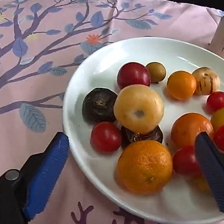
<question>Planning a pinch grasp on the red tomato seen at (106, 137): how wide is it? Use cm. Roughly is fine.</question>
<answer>around 3 centimetres</answer>
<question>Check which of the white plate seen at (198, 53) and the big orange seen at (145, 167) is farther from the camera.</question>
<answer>the white plate</answer>
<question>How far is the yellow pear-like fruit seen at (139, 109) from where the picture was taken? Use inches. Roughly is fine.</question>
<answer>around 6 inches</answer>
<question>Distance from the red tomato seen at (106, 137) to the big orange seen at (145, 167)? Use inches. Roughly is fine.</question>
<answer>around 2 inches</answer>
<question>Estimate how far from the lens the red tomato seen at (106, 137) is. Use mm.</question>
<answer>around 171 millimetres</answer>
